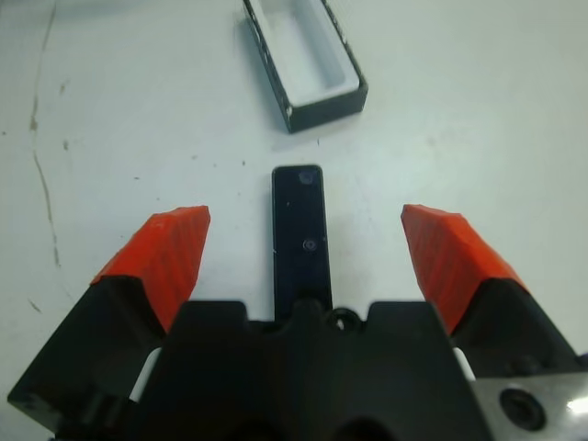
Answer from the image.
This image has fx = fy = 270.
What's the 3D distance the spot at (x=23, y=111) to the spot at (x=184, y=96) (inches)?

roughly 4.7 in

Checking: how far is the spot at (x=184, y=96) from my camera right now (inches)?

The depth is 7.2 in.

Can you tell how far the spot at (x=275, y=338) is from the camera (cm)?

Somewhere near 5.3 cm.

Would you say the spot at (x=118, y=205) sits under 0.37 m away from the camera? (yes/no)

Yes.

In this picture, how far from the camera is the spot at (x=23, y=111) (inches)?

Somewhere near 7.4 in.

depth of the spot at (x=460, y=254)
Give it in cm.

It's about 8.2 cm away.

